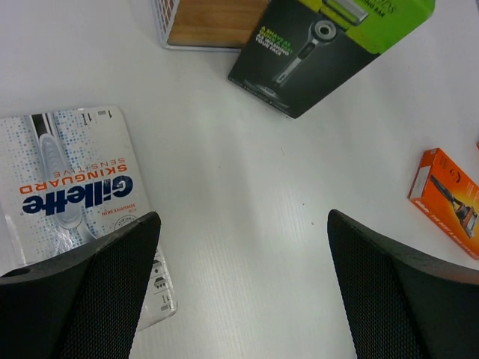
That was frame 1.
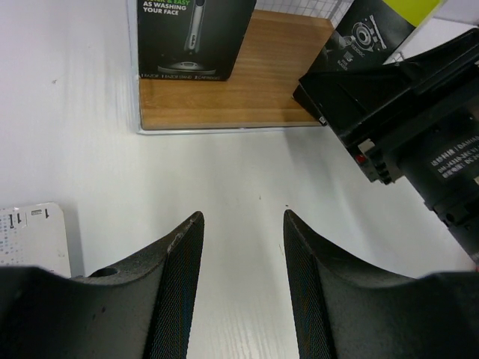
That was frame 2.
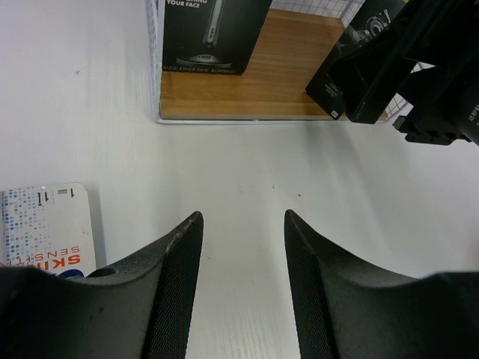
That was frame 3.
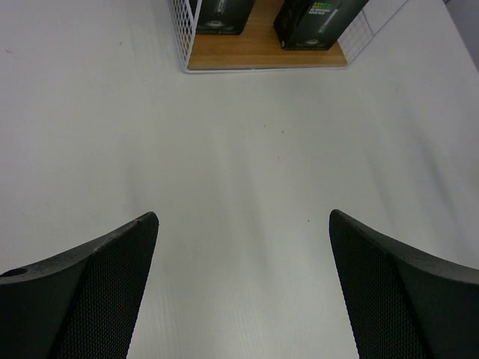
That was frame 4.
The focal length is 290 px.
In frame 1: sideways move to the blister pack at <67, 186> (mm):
left: 146
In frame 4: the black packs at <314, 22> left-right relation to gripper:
right
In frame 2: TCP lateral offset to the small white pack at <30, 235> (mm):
left: 148
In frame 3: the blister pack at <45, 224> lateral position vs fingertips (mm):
left: 141
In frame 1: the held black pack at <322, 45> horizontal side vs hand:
right
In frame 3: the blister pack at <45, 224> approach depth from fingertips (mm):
28
